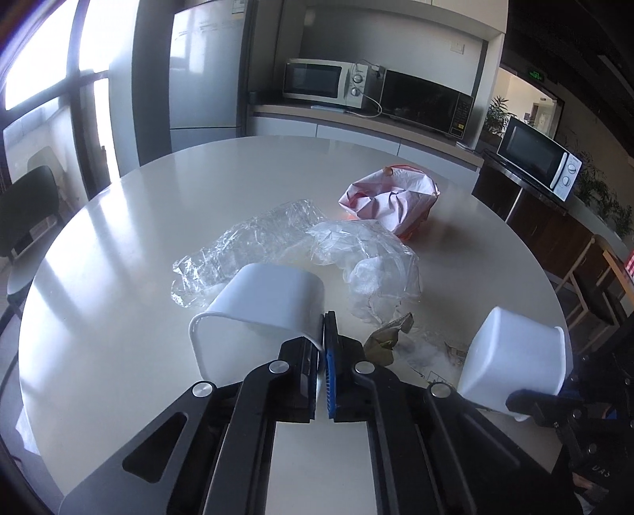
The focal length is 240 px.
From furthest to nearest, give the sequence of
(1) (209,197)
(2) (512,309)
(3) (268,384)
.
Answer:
(1) (209,197) > (2) (512,309) > (3) (268,384)

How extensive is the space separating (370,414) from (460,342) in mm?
150

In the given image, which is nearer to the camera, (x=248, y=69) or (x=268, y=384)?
(x=268, y=384)

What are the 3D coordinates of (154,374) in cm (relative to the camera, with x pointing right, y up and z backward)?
(-11.1, -7.6, -12.2)

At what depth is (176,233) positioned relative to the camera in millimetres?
233

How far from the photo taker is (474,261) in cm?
26.2

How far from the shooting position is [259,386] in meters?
0.067

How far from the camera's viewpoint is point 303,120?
1.026 m

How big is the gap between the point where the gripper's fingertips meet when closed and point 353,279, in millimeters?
36

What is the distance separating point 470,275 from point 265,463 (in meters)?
0.273

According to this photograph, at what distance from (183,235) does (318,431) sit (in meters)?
0.226

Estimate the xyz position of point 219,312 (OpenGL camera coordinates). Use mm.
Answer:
(-42, -21, -93)

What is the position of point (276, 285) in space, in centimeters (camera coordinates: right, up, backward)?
(-2.0, -1.1, -11.0)

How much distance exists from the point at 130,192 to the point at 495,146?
5.965ft

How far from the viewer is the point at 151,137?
1.106 meters

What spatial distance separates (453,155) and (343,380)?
1.123 meters

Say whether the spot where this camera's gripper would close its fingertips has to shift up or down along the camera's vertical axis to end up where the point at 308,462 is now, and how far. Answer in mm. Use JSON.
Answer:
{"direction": "down", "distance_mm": 76}

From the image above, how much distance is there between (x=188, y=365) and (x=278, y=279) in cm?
9.2

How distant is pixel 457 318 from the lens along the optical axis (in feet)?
0.627

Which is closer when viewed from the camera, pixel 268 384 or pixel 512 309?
pixel 268 384

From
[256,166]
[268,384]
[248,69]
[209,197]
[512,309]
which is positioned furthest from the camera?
[248,69]

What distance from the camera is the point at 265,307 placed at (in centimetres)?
9.5

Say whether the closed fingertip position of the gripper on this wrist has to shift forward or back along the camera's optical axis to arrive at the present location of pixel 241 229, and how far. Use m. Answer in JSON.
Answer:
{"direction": "forward", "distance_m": 0.058}

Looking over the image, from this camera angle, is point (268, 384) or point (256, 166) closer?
point (268, 384)

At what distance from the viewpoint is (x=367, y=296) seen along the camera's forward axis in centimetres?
14.3

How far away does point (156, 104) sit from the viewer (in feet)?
3.237

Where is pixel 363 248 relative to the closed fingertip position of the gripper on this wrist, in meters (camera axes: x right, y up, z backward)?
(0.028, 0.043, -0.021)
